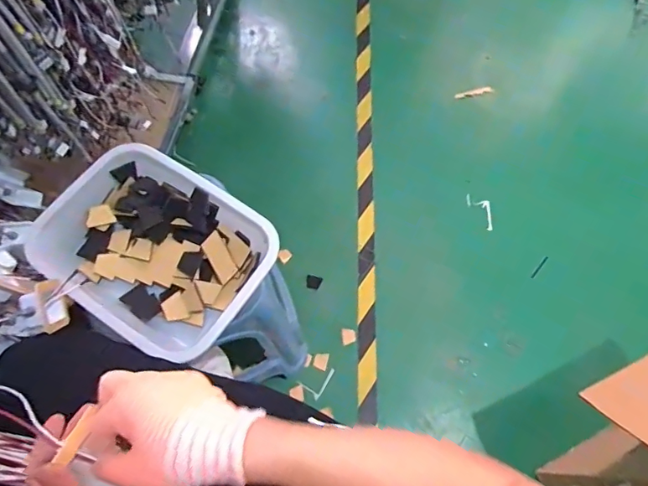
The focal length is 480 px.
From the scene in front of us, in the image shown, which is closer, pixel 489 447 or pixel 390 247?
pixel 489 447

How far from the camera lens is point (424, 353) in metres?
1.194

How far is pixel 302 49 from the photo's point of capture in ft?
7.005

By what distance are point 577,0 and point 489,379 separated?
1.378m

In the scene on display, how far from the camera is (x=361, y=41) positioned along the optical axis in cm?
156.9

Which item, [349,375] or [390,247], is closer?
[349,375]

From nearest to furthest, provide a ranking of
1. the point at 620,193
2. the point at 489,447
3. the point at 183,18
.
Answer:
the point at 489,447 < the point at 183,18 < the point at 620,193

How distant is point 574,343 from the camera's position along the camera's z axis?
1142 millimetres

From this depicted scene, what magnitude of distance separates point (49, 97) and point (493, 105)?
1327mm

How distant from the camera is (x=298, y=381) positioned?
42.69 inches

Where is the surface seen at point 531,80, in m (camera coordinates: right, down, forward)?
(0.774, -0.609, 1.803)

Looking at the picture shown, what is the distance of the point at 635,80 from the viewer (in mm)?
1660

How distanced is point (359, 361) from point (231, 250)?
1.762 ft

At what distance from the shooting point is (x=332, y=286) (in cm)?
121.1

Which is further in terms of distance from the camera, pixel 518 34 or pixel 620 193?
pixel 518 34

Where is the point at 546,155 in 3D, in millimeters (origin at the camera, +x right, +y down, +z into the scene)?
(663, -261, 1439)

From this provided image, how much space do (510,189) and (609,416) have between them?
2.434 ft

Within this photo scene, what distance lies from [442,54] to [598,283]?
1.048 m

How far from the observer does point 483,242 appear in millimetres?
1267

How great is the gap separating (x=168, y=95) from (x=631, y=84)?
5.031ft

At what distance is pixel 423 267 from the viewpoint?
1253mm

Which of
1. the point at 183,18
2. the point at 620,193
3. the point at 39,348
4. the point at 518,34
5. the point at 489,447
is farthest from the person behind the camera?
the point at 518,34

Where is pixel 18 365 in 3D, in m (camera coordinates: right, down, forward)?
(-0.359, 0.145, 0.569)
